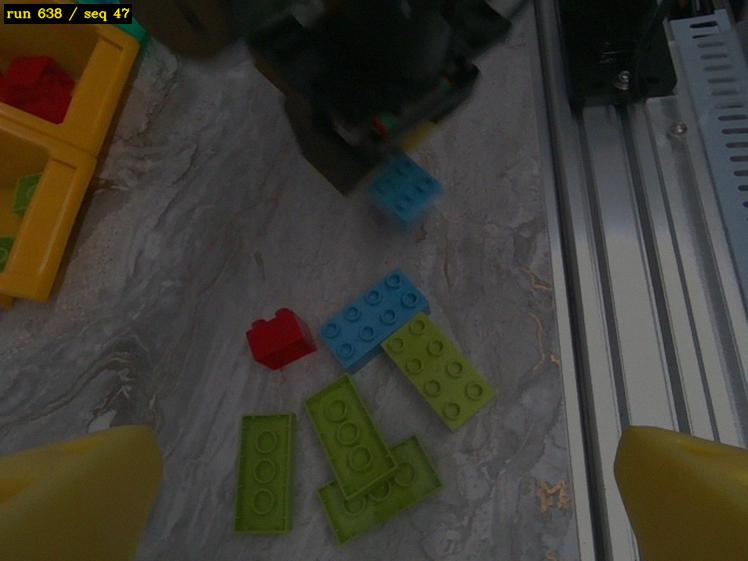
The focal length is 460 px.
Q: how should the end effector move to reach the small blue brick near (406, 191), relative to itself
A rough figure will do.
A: Head 0.01 metres to the right, 0.00 metres up and 0.19 metres forward.
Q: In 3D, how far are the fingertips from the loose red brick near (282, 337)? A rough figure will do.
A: Distance is 0.19 metres.
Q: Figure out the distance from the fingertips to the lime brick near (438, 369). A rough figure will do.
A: 0.17 metres, roughly.
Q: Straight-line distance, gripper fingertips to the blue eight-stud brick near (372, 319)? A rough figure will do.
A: I'd put it at 0.18 metres.
